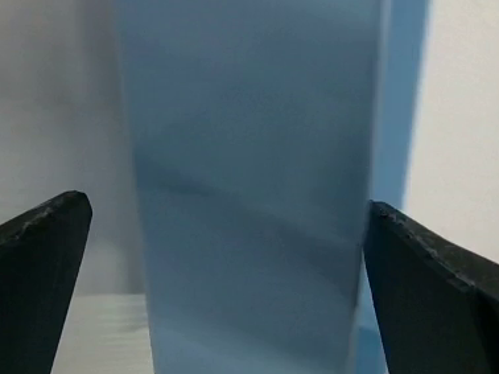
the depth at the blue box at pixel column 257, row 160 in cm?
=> 13.6
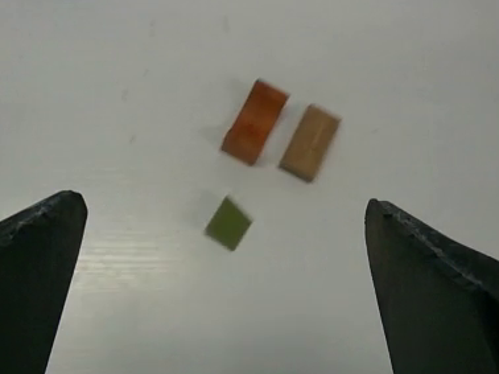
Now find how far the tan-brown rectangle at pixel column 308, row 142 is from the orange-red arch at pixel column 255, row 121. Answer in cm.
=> 4.6
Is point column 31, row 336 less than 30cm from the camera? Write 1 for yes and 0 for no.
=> 1
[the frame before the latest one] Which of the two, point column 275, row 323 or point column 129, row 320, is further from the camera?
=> point column 129, row 320
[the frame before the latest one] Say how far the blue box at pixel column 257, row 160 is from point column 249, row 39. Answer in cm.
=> 3.2
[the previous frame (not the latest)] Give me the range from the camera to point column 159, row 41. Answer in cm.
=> 13.3
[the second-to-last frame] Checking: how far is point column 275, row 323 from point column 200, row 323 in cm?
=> 2.7
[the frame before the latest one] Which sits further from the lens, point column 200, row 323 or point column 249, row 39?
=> point column 200, row 323
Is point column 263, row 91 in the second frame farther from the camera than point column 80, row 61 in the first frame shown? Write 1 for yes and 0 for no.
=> 1
